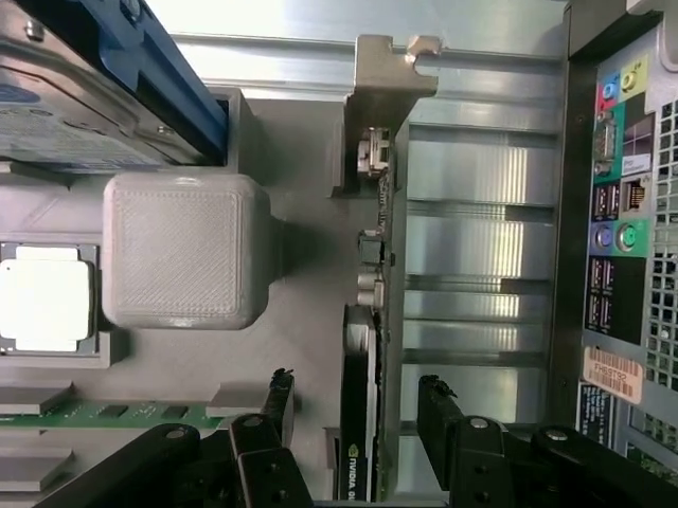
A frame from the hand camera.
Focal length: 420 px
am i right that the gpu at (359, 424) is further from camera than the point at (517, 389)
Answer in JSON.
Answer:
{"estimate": false}
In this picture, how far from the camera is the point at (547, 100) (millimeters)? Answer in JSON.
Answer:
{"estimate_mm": 222}
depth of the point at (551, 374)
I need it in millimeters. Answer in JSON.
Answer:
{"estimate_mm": 213}
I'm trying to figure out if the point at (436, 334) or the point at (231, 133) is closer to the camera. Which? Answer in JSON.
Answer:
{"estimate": "point at (231, 133)"}
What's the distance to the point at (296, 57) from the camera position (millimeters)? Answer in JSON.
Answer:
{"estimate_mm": 218}
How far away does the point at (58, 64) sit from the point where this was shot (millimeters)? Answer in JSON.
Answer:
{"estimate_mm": 82}
